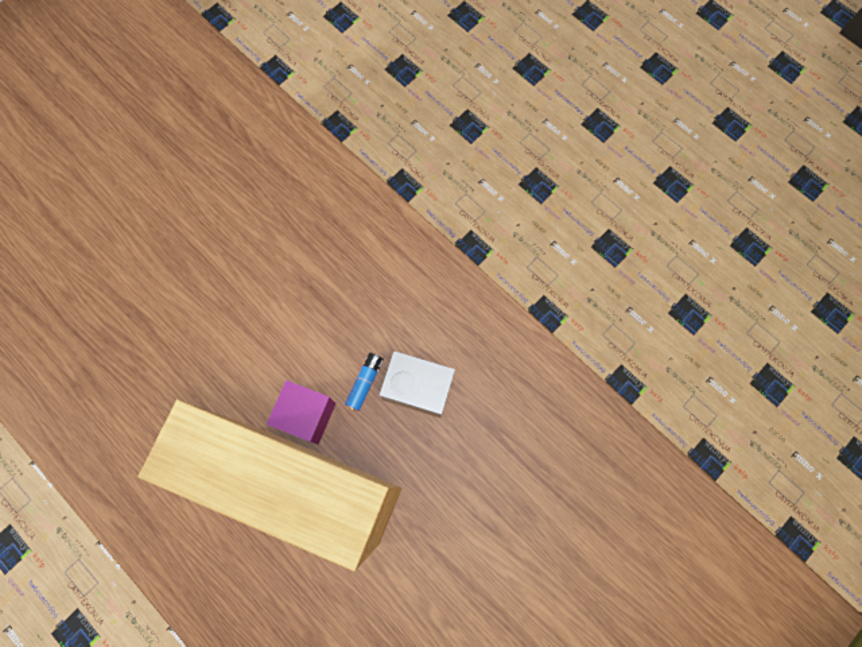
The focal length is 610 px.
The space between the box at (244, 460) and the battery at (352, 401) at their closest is 2.2 inches.
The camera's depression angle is 75 degrees.
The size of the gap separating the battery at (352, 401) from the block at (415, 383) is 0.5 inches.
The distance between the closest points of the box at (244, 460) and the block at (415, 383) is 3.1 inches.
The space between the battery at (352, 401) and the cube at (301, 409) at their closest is 0.4 inches.
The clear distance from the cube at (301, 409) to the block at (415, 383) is 2.0 inches.
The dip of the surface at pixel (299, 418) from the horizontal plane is 0 degrees.
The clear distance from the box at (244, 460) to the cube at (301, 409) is 0.3 inches.
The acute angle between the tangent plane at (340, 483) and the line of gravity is 90 degrees.
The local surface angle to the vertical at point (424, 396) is 90 degrees.
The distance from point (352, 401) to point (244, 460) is 8.9 inches.
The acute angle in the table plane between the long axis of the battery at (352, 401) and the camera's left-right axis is 66 degrees.
